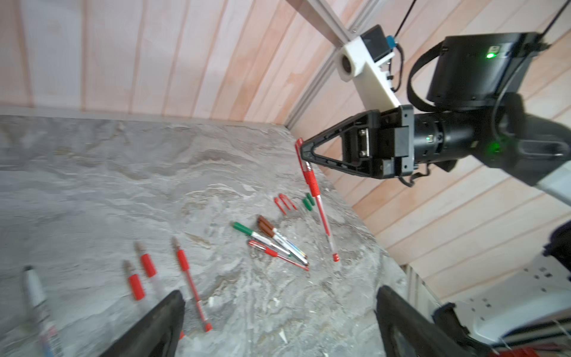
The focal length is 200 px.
- How far are the gripper fingertips from the red grip sleeve at x=181, y=255? Roughly is fine. Use a full sentence.
- The red grip sleeve at x=181, y=255 is located 26 centimetres from the end effector's fingertips.
